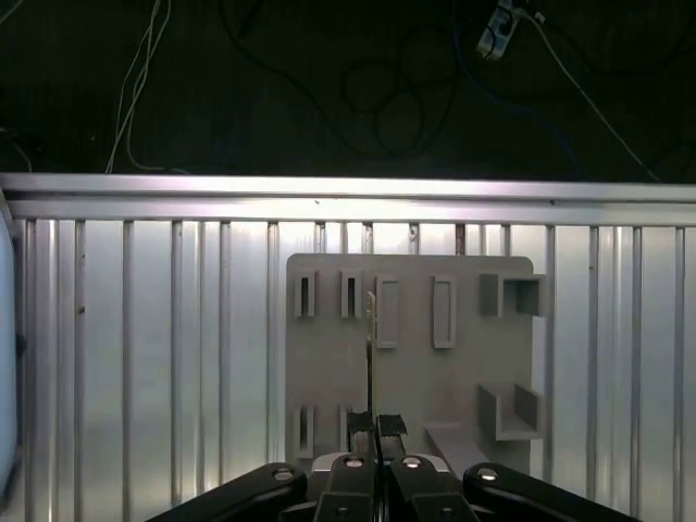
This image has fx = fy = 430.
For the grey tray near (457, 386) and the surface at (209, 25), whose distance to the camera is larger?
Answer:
the surface at (209, 25)
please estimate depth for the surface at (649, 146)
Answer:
1.24 m
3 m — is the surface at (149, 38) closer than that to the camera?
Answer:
yes
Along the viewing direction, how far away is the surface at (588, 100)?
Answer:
1.23 m
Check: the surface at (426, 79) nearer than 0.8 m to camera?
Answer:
no
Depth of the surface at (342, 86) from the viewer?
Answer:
1.20 m
